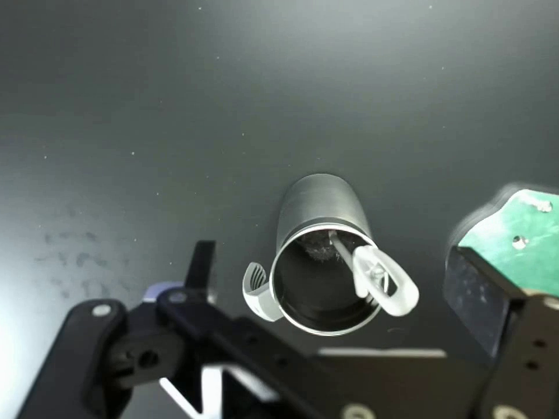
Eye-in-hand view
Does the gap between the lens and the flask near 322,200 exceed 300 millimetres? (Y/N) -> Y
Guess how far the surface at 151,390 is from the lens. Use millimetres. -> Depth: 607 millimetres.
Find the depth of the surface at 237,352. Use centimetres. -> Estimated at 8.6 centimetres.
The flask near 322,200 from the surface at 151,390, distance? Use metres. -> I get 0.400 metres.
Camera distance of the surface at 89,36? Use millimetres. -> It's roughly 510 millimetres from the lens.
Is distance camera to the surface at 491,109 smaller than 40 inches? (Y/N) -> Y
